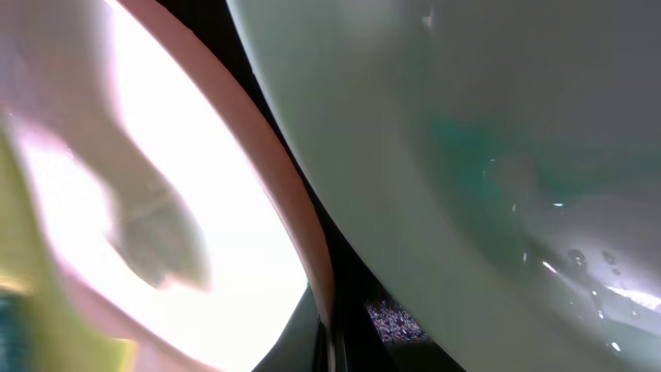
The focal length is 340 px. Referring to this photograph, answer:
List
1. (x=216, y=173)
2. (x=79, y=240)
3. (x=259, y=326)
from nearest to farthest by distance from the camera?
(x=216, y=173) → (x=259, y=326) → (x=79, y=240)

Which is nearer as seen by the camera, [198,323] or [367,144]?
[367,144]

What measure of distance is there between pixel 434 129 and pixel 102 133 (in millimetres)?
110

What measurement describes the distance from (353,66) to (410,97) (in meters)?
0.015

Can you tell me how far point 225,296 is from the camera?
0.126m

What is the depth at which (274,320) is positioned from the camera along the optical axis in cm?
11.8

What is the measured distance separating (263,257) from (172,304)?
6.7cm

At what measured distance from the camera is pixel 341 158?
0.283 ft

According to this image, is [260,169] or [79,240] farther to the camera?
[79,240]

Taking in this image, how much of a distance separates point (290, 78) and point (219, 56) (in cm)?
2.0

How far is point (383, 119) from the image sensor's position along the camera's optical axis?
79mm

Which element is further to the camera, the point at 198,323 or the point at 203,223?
the point at 198,323

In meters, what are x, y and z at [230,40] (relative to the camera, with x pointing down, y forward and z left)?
(-0.035, 0.082, 0.024)

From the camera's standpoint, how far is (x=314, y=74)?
8.0cm

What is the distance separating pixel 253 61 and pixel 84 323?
16.6cm

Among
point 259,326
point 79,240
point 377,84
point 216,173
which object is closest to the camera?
point 377,84

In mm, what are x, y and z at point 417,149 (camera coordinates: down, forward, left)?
(-8, 79, -21)

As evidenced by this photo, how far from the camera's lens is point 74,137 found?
0.401 ft

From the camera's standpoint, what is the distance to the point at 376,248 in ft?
0.305

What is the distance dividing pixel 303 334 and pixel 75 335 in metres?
0.163

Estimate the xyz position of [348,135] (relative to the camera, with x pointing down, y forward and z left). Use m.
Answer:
(-0.012, 0.083, -0.005)

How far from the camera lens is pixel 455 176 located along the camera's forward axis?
0.077m

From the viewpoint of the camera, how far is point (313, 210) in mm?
90
